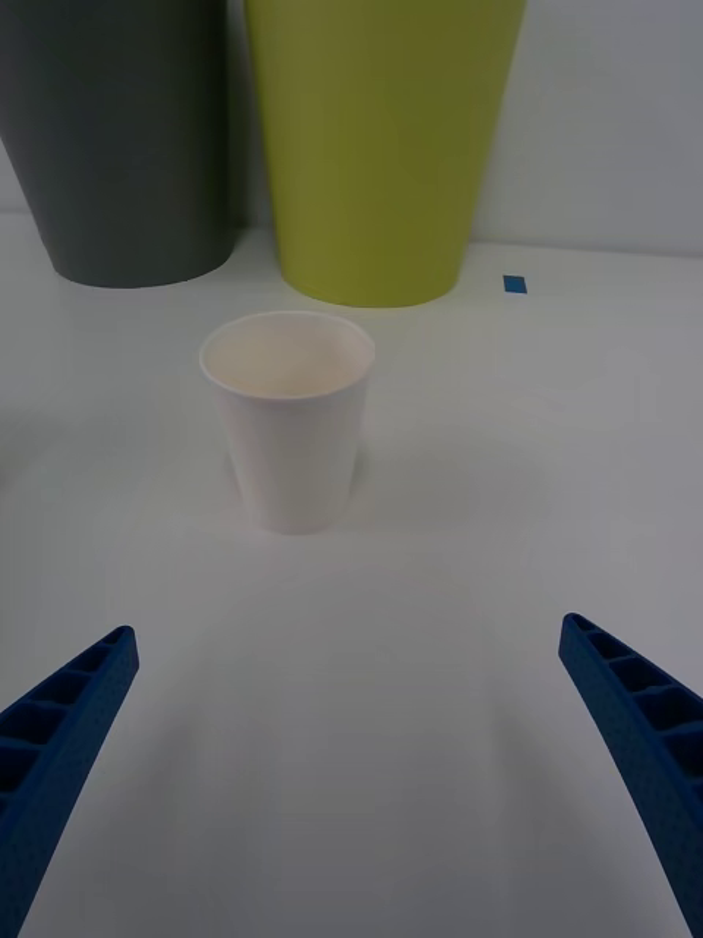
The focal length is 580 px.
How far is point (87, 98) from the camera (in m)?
0.37
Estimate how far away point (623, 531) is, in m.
0.28
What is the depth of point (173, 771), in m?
0.19
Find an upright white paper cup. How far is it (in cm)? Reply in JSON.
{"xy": [287, 418], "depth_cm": 21.2}
